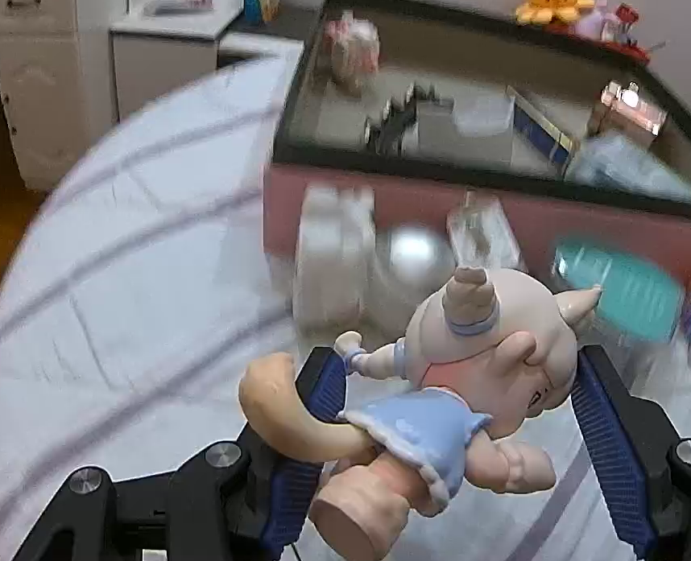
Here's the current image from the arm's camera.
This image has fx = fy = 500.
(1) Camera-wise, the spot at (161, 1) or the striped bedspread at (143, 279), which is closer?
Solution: The striped bedspread at (143, 279)
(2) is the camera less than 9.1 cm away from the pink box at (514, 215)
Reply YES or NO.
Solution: NO
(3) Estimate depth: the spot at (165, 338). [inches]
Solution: 7.3 in
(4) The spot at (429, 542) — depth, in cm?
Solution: 14.3 cm
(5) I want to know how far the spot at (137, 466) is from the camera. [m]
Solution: 0.149 m
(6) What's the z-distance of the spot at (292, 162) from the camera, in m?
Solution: 0.193 m
